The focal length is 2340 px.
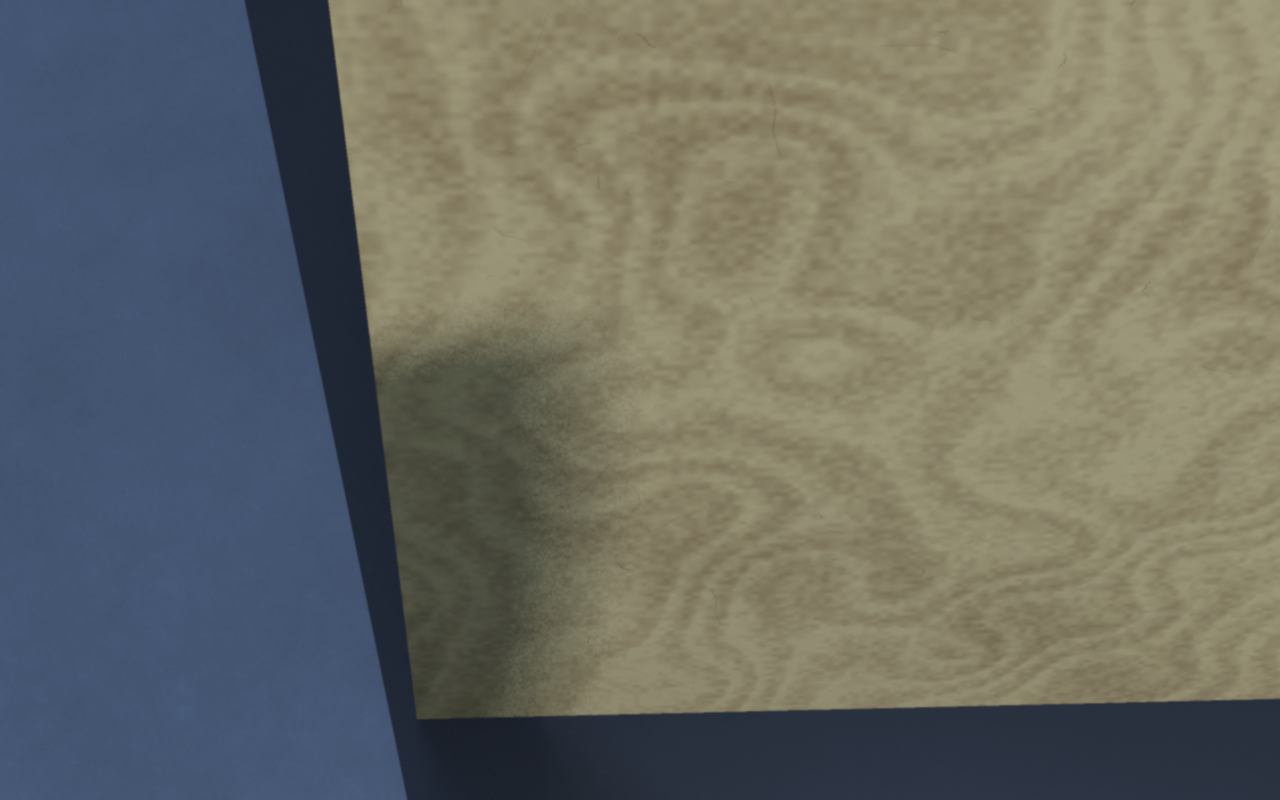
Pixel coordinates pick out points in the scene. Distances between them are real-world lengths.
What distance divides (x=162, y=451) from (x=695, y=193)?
0.579ft

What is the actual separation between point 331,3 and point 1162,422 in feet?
0.45

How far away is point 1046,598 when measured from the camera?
14.38 inches

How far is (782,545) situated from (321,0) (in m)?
0.19

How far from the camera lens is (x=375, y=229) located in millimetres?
278

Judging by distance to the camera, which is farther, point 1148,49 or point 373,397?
point 373,397

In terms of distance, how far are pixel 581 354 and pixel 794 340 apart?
1.08 inches

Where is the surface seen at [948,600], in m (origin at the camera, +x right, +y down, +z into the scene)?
(0.048, 0.031, 0.364)

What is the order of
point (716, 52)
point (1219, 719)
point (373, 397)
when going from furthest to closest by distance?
point (373, 397), point (1219, 719), point (716, 52)

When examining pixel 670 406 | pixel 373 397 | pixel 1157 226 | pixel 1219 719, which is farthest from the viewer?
pixel 373 397

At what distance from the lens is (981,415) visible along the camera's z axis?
318 mm

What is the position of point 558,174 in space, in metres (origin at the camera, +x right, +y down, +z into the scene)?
(-0.009, -0.026, 0.270)

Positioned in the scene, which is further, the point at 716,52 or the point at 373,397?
the point at 373,397

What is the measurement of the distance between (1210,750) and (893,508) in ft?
0.30

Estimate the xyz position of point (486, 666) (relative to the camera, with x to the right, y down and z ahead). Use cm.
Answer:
(-2.5, 4.3, 37.8)

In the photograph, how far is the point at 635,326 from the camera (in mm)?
297

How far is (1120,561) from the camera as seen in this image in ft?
1.17

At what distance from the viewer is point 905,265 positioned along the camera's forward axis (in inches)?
11.34

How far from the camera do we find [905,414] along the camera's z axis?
317mm

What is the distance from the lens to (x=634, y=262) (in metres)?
0.28

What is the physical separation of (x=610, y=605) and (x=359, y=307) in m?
0.10

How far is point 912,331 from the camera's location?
0.986ft
